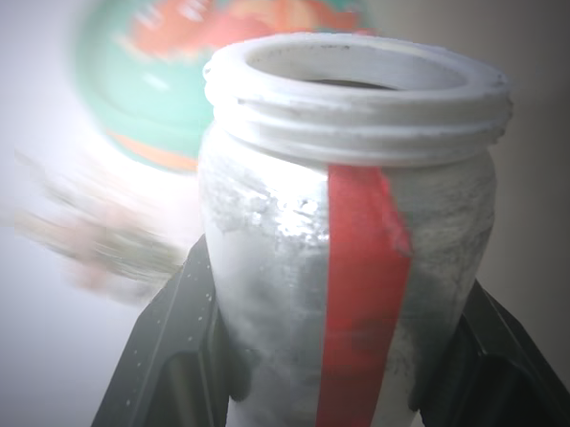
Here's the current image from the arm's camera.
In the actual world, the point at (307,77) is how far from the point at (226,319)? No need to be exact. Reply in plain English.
About 2 inches apart.

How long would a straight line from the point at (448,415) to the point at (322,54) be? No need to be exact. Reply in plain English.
My estimate is 3 inches.

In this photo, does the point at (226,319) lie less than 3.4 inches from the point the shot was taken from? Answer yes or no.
yes

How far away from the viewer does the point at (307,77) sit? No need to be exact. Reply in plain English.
Looks like 3 inches.

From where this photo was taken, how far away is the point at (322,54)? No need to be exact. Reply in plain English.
3 inches or so.

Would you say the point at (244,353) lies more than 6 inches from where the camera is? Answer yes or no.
no

